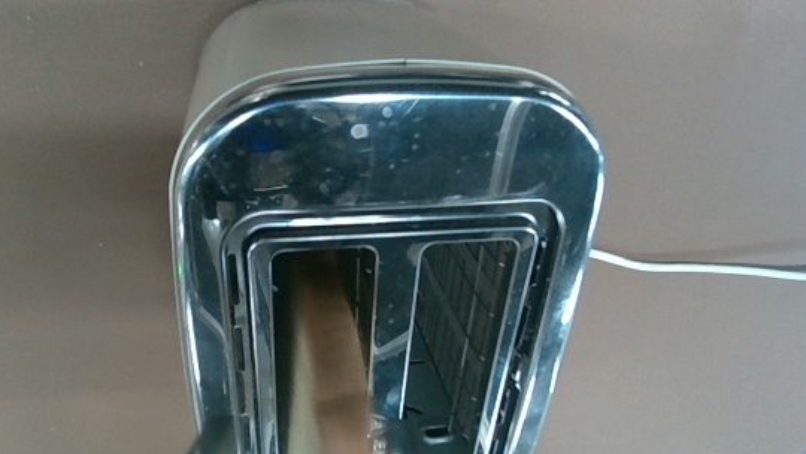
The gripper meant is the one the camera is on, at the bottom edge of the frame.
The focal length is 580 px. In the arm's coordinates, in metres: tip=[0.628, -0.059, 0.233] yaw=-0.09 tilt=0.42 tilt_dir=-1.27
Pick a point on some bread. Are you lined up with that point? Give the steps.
Bread: at (318, 387)
Going straight down, the gripper lands at: (313, 451)
Error right in the picture ≈ 0.002 m
Error up in the picture ≈ 0.025 m
Picture right, in the arm's axes = (cos(yaw), sin(yaw)) = (cos(-0.09), sin(-0.09)) = (0.996, -0.090)
Picture up, in the arm's axes = (-sin(yaw), cos(yaw)) = (0.090, 0.996)
Move = error right × picture right + error up × picture up = 0.002 × (0.996, -0.090) + 0.025 × (0.090, 0.996) = (0.004, 0.025) m
Target = tip + move = (0.628, -0.059) + (0.004, 0.025) = (0.632, -0.034) m
Length of the move = √(0.004² + 0.025²) = 0.025 m
Lined up (within 0.02 m)? 0.025 ≥ 0.02, so no
